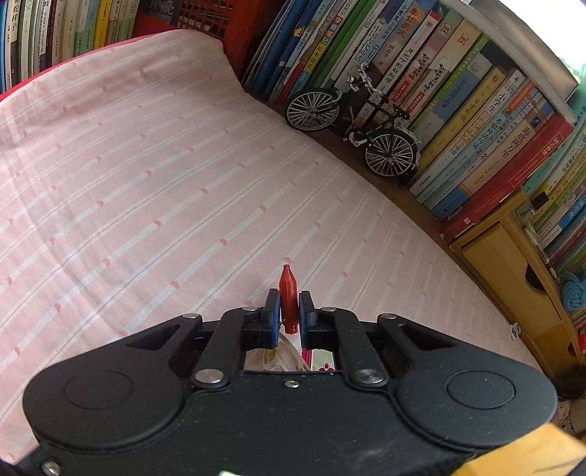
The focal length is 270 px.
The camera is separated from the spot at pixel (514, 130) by 0.226 m.
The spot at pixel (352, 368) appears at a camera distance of 0.062 m.
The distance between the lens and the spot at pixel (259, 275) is 0.197 m.
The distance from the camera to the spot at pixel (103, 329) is 0.132 m.
